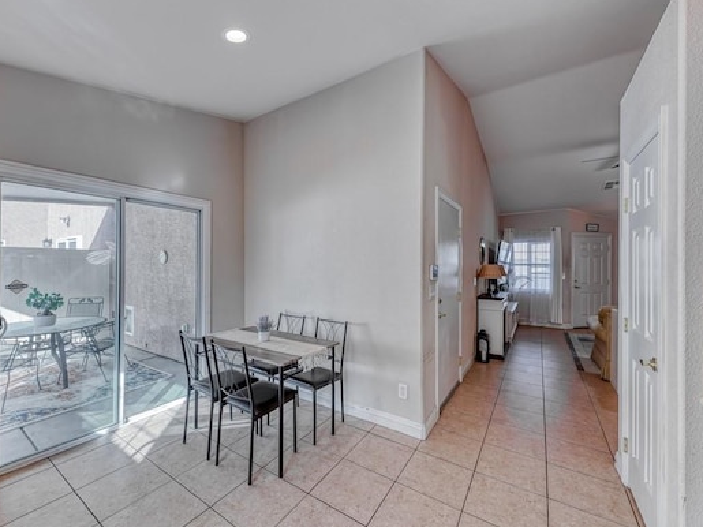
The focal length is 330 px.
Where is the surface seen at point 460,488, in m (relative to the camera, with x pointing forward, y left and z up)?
(2.12, -0.67, -1.40)

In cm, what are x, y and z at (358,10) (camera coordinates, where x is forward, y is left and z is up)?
(207, -3, 159)

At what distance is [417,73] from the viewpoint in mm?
2638

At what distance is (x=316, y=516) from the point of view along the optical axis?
1.85 m

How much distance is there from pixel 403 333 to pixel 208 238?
2.26m

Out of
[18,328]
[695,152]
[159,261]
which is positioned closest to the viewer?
[695,152]

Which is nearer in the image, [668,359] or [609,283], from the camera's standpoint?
[668,359]

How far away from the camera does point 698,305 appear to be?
1471 millimetres

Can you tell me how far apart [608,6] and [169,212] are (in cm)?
381

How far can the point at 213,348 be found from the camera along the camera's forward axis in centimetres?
222

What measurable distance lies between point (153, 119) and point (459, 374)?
414 centimetres

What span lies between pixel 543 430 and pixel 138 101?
453 cm

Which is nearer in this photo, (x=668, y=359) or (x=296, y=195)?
(x=668, y=359)

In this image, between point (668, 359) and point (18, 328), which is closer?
point (668, 359)

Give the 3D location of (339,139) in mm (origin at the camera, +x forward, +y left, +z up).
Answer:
(3074, 128, 1149)

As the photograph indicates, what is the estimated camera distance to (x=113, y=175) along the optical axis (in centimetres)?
272

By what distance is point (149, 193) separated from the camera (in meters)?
2.97

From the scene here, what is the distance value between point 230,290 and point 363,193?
1.91 metres

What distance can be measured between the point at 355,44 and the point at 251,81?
39.3 inches

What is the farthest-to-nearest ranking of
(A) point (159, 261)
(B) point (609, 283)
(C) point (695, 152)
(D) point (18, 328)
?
(B) point (609, 283) → (A) point (159, 261) → (D) point (18, 328) → (C) point (695, 152)

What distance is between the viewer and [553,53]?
2863 millimetres

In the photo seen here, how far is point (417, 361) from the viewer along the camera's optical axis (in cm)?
270

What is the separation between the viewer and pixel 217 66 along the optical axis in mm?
2570
